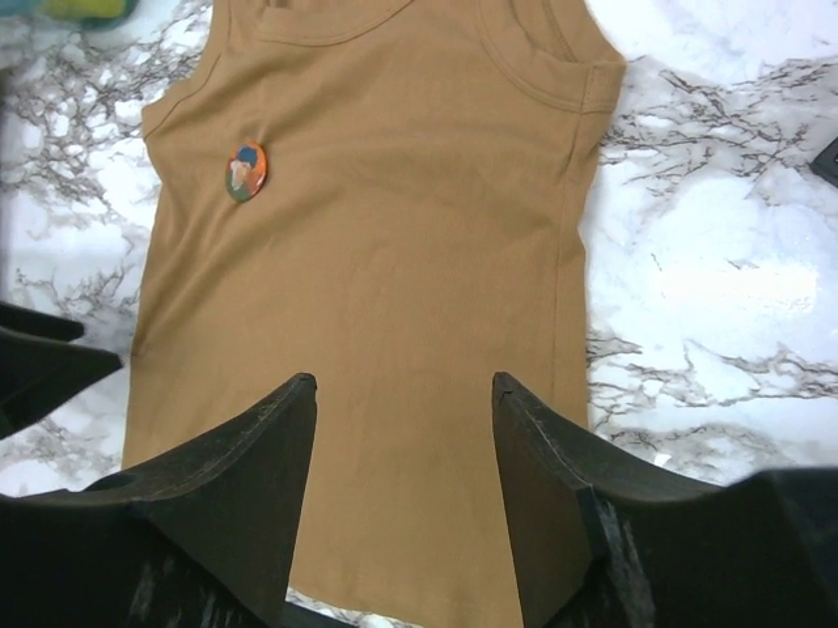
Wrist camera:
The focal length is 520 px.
How far away from the fingertips is the clothing near x=402, y=262?
A. 436 millimeters
B. 194 millimeters
C. 291 millimeters
B
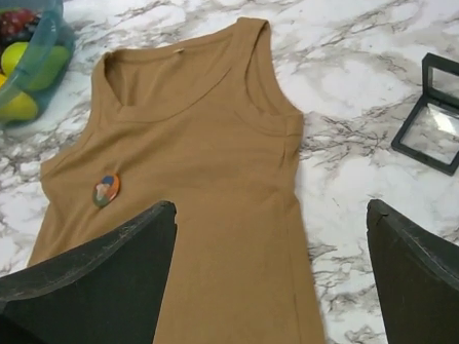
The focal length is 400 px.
How far away from the fingertips is the clothing?
A. 385 millimeters
B. 978 millimeters
C. 614 millimeters
A
